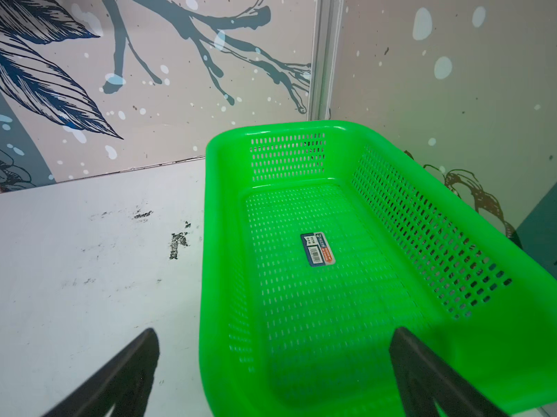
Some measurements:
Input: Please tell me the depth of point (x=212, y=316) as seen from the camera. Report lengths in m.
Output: From the look of it, point (x=212, y=316) is 0.157 m from the camera.
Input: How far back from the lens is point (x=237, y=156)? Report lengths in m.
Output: Point (x=237, y=156) sits 0.373 m from the camera.
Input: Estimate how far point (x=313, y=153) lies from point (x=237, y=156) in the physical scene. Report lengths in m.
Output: Going straight from point (x=237, y=156) to point (x=313, y=153) covers 0.129 m.
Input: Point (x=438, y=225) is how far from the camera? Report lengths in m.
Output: From the viewpoint of this photo, point (x=438, y=225) is 0.258 m away.
